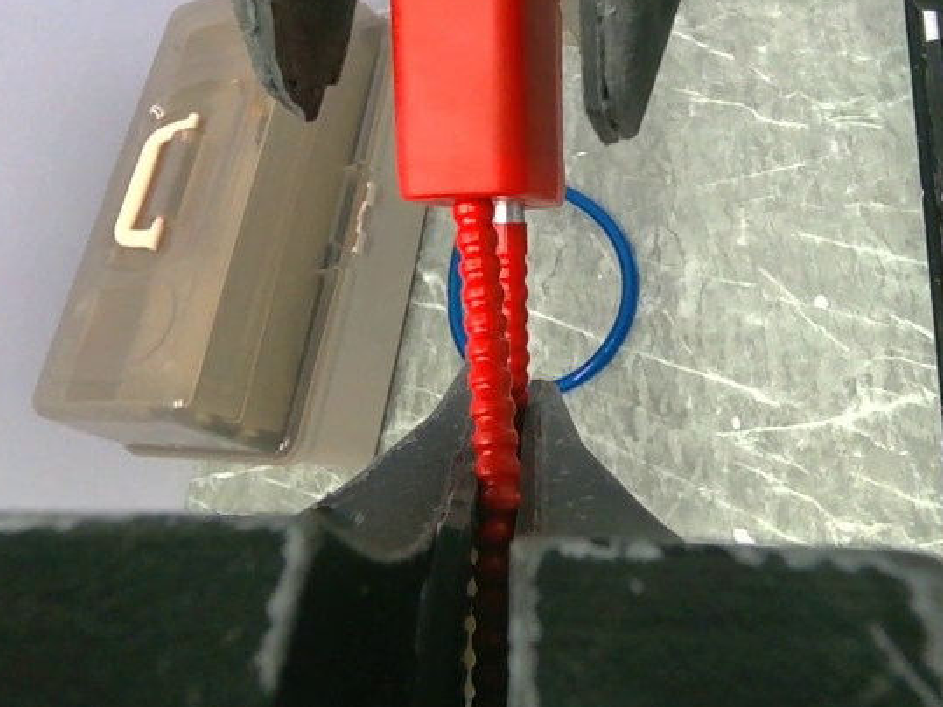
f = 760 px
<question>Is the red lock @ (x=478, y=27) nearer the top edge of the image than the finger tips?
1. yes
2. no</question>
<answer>1. yes</answer>
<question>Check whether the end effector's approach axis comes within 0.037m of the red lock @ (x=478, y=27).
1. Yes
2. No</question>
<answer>2. No</answer>
